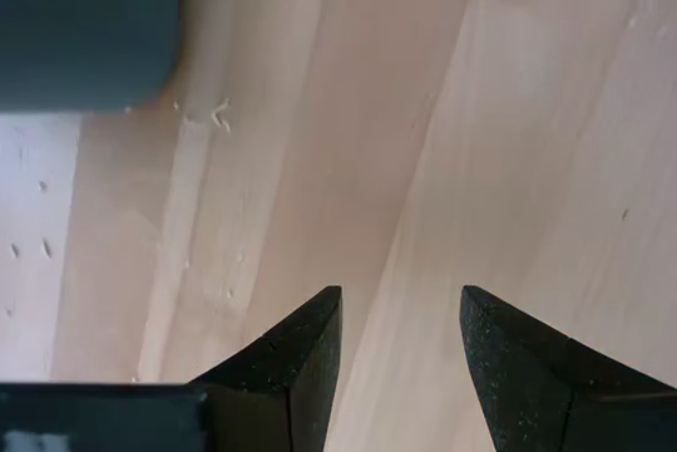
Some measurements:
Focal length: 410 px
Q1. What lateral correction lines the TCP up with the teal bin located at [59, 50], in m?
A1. About 0.091 m to the left.

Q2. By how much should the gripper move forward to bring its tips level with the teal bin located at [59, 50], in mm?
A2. Around 20 mm forward.

